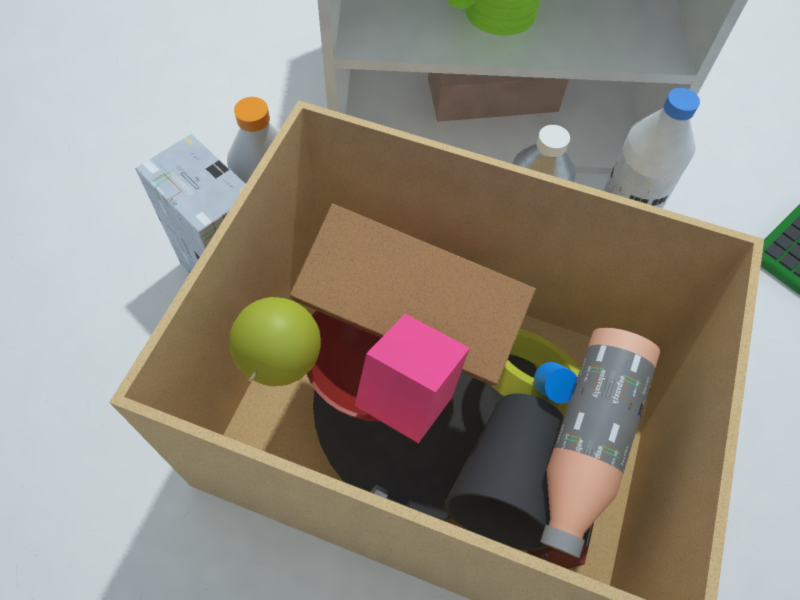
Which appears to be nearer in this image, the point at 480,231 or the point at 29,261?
the point at 480,231

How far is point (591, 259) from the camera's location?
619 millimetres

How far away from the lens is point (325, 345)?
0.582 m

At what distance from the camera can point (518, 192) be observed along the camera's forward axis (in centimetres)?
57.9

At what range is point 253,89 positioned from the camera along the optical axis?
903 mm

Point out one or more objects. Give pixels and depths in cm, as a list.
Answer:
- bottle [597,434]: 50.7 cm
- cylinder [555,382]: 56.8 cm

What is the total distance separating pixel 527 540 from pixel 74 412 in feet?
1.491

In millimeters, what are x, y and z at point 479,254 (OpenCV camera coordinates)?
(79, -45, 676)

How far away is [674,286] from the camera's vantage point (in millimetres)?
608

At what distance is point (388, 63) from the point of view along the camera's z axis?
70.7cm

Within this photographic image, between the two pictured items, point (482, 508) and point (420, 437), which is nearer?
point (420, 437)

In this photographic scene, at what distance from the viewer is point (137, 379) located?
465 mm

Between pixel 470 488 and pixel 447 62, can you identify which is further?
pixel 447 62

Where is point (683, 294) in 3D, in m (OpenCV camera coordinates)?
(0.256, -0.005, 0.613)

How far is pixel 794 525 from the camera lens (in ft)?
2.097

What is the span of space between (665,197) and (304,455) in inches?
18.31

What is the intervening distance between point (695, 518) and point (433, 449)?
262 mm

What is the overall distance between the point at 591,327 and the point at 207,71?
60.8cm
